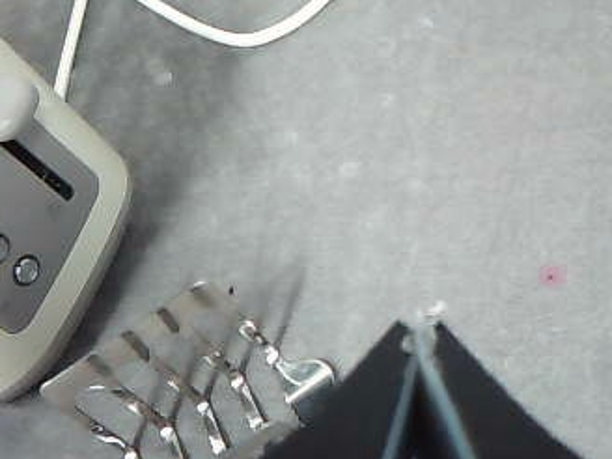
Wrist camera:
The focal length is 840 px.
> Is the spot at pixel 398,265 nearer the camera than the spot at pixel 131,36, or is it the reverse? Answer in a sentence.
Measured from the camera, the closer of the spot at pixel 398,265 and the spot at pixel 131,36 is the spot at pixel 398,265.
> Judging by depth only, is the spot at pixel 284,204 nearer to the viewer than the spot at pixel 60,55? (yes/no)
Yes.
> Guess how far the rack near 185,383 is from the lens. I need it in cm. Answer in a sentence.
The distance from the camera to the rack near 185,383 comes out to 40 cm.
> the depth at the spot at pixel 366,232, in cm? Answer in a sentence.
The photo places the spot at pixel 366,232 at a depth of 42 cm.
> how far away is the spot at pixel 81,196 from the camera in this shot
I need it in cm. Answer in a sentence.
Judging by eye, the spot at pixel 81,196 is 42 cm from the camera.
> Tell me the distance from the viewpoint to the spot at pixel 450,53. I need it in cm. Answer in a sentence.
From where the picture was taken, the spot at pixel 450,53 is about 45 cm away.
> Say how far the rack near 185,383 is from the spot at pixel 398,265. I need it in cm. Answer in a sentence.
As the crow flies, the rack near 185,383 to the spot at pixel 398,265 is 11 cm.
